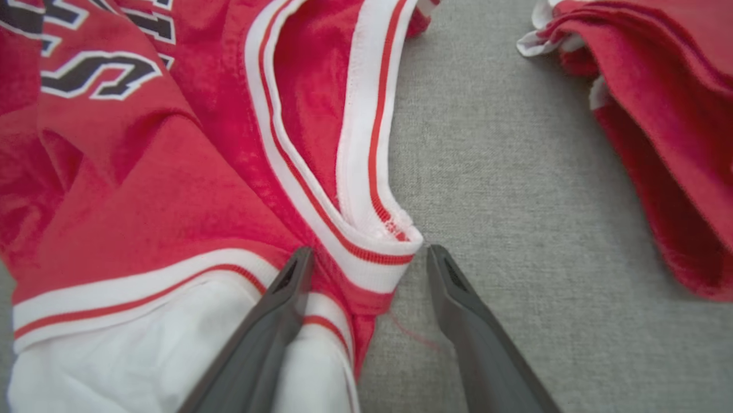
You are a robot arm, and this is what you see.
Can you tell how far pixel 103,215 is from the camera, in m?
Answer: About 0.098 m.
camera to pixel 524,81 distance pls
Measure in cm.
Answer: About 13.1 cm.
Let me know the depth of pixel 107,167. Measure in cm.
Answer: About 10.3 cm.
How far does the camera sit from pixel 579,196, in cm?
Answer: About 10.3 cm.
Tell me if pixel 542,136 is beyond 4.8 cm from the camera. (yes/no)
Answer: Yes.
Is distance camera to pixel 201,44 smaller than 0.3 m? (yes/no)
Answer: Yes.
